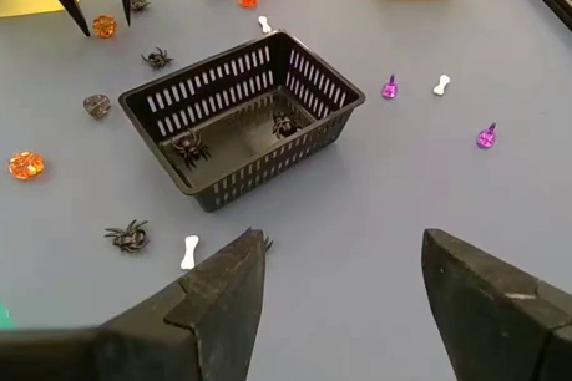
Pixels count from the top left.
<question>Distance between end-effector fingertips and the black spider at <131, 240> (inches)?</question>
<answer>8.9 in</answer>
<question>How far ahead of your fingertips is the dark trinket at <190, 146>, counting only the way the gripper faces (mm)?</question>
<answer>232 mm</answer>
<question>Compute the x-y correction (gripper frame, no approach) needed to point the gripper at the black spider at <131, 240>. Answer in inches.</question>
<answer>Left: 5.3 in, down: 3.3 in</answer>
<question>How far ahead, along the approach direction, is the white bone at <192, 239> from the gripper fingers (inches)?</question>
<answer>6.3 in</answer>
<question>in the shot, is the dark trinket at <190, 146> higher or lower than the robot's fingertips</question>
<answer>Higher</answer>
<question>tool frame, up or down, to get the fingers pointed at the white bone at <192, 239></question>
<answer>Down</answer>
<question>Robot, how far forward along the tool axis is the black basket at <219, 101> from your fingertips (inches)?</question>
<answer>10.2 in</answer>
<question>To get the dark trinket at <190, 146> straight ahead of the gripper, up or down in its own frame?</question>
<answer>Down</answer>
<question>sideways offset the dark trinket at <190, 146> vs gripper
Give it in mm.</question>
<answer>Left: 108 mm</answer>
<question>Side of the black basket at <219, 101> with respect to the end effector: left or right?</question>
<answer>Left</answer>
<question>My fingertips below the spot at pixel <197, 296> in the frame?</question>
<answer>No</answer>
